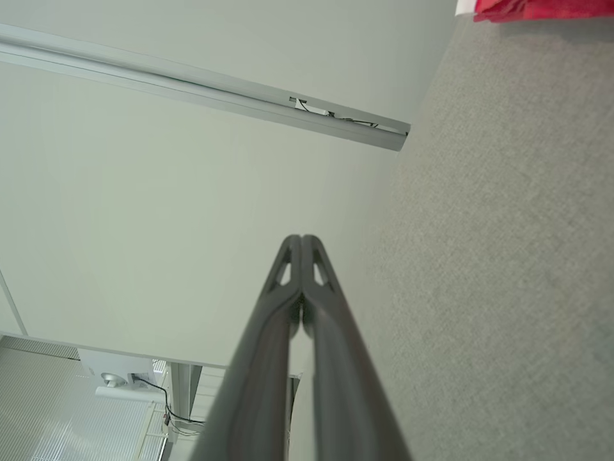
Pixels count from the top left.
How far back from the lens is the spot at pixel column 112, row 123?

66 centimeters.

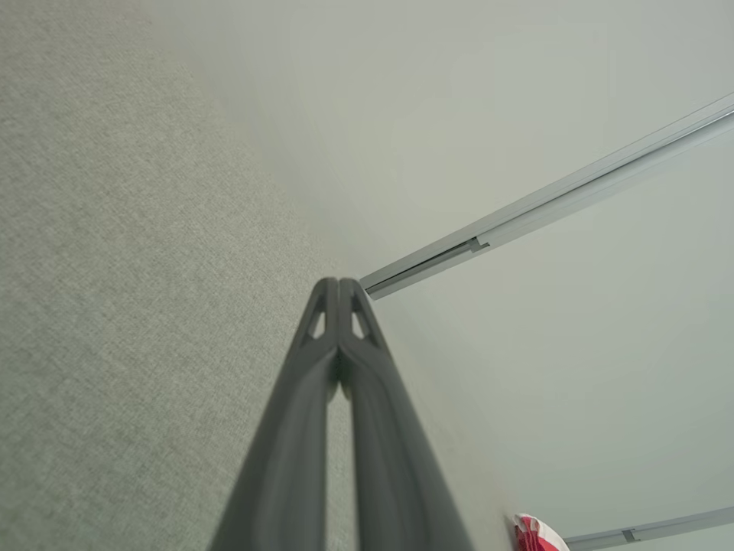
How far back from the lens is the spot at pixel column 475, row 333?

84 centimeters.

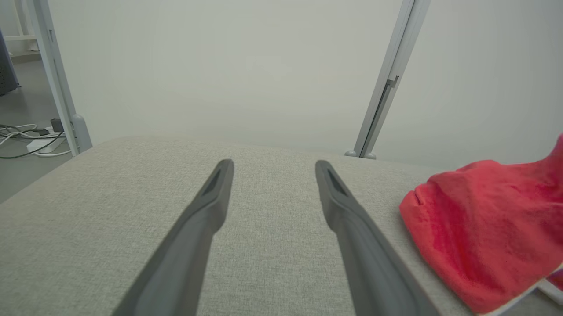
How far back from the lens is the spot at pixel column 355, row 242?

7 centimeters.

